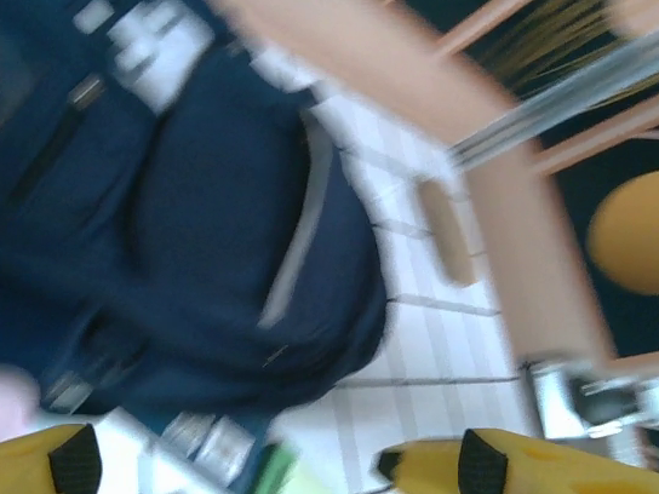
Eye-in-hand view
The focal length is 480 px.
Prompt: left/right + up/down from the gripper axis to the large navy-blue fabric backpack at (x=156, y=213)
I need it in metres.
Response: It's 0.071 m left and 0.021 m down in the gripper's frame.

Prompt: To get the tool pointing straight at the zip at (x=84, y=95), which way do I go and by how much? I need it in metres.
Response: Slide 0.116 m left and 0.043 m up.

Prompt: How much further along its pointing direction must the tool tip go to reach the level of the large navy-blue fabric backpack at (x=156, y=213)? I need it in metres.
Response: Approx. 0.204 m.

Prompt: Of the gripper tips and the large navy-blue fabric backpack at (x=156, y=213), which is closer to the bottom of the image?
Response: The gripper tips are nearer the bottom of the image than the large navy-blue fabric backpack at (x=156, y=213).

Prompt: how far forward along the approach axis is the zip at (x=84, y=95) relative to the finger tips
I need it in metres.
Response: The zip at (x=84, y=95): 0.238 m.

